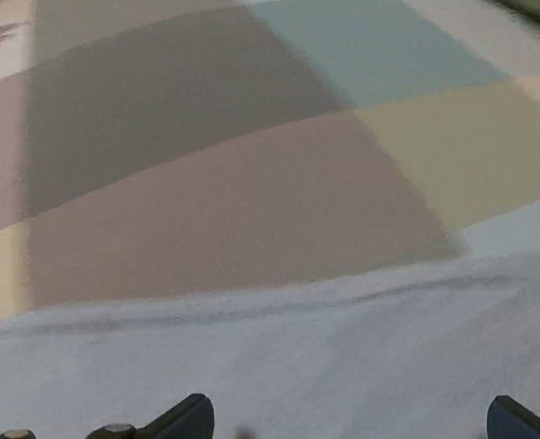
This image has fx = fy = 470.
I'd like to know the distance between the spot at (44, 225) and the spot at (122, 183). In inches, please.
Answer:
About 2.2 inches
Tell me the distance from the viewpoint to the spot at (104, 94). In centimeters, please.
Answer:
About 35.6 centimeters
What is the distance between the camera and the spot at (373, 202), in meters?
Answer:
About 0.261 meters
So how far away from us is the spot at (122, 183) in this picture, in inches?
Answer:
About 11.1 inches
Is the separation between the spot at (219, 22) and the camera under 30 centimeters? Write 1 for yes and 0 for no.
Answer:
0
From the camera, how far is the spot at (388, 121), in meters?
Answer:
About 0.313 meters
